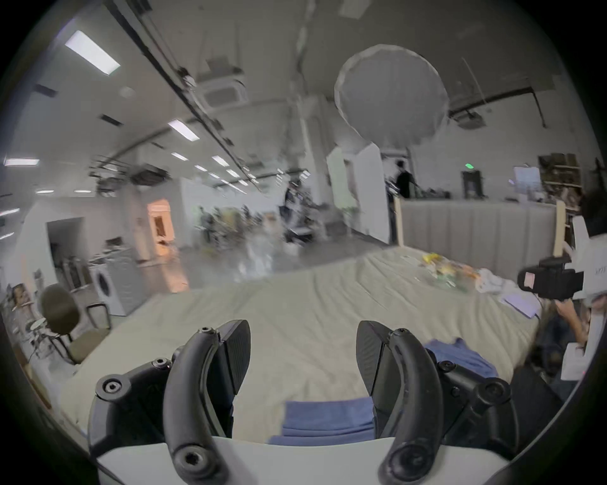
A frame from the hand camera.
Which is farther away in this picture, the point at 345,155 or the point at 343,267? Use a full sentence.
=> From the camera's viewpoint, the farther of the point at 345,155 and the point at 343,267 is the point at 345,155.
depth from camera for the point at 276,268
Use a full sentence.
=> The estimated depth of the point at 276,268 from the camera is 2.86 m.
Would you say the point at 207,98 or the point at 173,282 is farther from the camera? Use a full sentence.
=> Ranking the point at 207,98 and the point at 173,282 by depth, the farther comes out as the point at 173,282.
